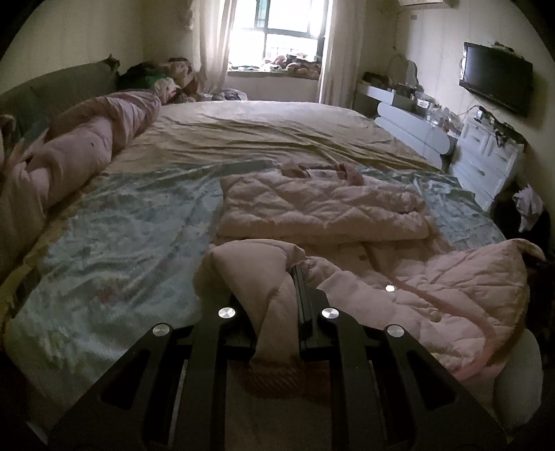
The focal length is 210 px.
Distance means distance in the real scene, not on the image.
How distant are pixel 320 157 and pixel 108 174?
0.772m

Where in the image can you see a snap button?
(390, 287)

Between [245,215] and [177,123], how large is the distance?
978 mm

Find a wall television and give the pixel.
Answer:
(495, 81)

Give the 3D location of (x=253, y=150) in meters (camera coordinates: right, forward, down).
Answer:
(-0.086, 0.732, -0.250)

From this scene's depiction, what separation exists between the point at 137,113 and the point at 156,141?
21.8 cm

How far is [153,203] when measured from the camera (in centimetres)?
48.4

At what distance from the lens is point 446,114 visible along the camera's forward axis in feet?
4.367

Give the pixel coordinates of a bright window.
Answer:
[277,35]

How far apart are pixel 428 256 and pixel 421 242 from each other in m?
0.040

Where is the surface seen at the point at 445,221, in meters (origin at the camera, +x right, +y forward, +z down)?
(0.506, 0.493, 0.003)

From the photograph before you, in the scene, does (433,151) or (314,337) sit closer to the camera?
(314,337)

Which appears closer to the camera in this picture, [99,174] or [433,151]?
[99,174]

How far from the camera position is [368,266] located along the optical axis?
1.125 feet

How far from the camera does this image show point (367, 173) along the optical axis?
66.1 cm

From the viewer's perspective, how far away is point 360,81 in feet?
7.568

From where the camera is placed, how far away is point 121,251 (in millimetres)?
358

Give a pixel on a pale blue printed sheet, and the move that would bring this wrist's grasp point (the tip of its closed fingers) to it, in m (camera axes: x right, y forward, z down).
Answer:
(114,250), offset (-0.347, 0.228, 0.029)

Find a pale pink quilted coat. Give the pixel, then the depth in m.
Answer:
(323, 204), 0.391 m

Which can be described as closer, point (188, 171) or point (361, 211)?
point (361, 211)

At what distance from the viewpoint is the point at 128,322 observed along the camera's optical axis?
0.242 metres

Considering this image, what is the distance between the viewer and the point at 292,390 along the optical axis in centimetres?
6.3

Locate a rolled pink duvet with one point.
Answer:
(86, 149)
